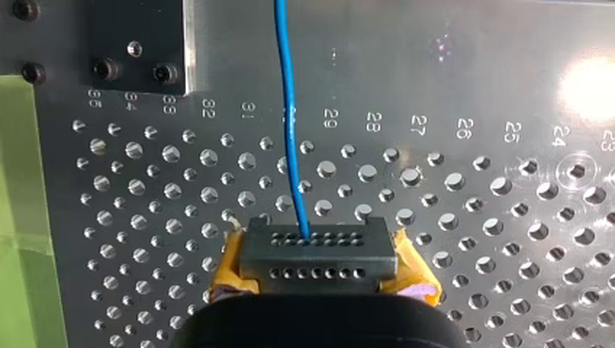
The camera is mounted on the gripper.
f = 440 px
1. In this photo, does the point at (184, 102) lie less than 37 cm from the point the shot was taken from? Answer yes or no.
Yes
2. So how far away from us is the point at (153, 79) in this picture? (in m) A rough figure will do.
0.21 m
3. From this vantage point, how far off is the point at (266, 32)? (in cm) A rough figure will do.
20 cm
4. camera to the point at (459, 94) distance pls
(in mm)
191 mm
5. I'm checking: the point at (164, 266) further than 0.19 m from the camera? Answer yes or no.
Yes
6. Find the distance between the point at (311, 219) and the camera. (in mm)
220 mm
